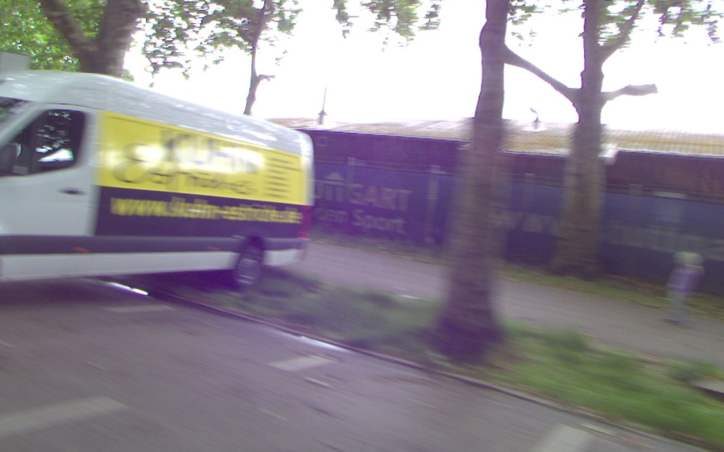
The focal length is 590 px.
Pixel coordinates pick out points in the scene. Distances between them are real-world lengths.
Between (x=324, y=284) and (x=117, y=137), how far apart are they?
4148mm

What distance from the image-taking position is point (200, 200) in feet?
26.3

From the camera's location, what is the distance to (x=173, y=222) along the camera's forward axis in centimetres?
762

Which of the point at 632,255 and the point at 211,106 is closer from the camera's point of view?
the point at 211,106

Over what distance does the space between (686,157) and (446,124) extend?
9200 mm

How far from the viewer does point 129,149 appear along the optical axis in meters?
6.96

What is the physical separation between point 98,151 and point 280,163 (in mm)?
3413

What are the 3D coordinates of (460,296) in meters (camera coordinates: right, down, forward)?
(1.13, 0.77, 6.86)

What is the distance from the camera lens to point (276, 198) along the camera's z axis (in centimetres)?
951

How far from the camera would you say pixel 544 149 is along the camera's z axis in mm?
18585

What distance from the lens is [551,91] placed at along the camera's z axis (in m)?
13.8

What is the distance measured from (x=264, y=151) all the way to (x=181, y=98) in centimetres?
175

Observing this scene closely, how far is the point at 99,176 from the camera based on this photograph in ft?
21.8

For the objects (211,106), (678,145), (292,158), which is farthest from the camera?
(678,145)

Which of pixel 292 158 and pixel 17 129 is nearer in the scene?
pixel 17 129

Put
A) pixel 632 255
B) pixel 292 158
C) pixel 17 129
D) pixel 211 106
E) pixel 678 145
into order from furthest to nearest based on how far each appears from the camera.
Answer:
pixel 678 145, pixel 632 255, pixel 292 158, pixel 211 106, pixel 17 129

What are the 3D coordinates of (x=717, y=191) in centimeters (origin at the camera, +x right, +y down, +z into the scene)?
(1013, -98, 1705)

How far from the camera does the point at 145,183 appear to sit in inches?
284

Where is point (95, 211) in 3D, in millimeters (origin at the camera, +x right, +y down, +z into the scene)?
(-3024, -154, 6619)

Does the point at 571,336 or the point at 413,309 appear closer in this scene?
the point at 571,336

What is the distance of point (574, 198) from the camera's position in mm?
12951

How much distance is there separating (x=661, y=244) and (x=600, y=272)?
1.61m

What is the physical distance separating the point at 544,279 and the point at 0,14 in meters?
33.2
